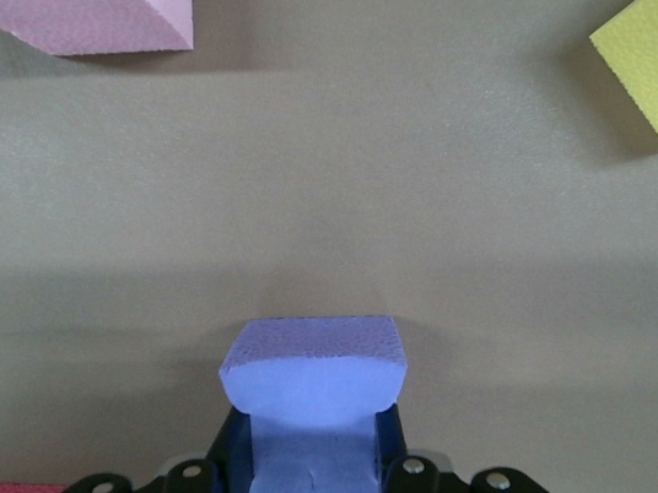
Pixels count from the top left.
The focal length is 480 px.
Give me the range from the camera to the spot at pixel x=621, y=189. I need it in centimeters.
20 cm
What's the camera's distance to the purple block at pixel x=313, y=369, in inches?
6 in
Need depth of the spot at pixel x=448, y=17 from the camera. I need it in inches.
8 in
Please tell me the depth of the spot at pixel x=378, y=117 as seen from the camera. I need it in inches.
8 in
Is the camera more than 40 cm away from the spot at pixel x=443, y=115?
no
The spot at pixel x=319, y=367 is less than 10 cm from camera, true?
no
